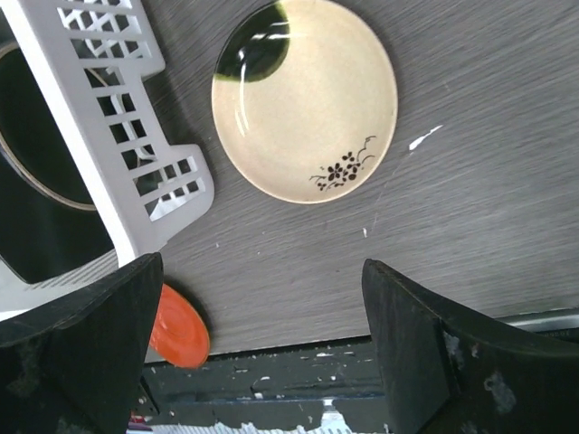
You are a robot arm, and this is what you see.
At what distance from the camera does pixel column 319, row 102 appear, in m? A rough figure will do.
0.30 m.

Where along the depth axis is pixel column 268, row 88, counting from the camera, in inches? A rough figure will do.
12 in.

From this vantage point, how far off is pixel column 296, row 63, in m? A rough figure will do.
0.30 m.

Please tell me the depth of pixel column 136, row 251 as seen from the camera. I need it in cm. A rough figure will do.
24 cm.

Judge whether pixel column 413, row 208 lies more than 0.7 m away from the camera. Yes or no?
No.

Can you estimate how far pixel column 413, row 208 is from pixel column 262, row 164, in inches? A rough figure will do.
5 in.

